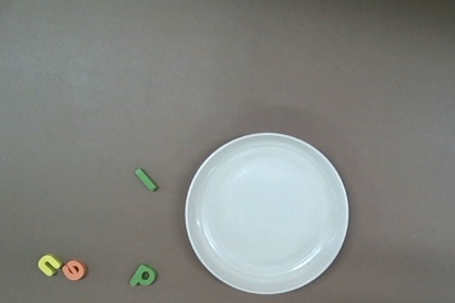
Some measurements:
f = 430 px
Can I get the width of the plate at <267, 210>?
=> Around 19.8 centimeters
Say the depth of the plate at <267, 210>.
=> Around 53.7 centimeters
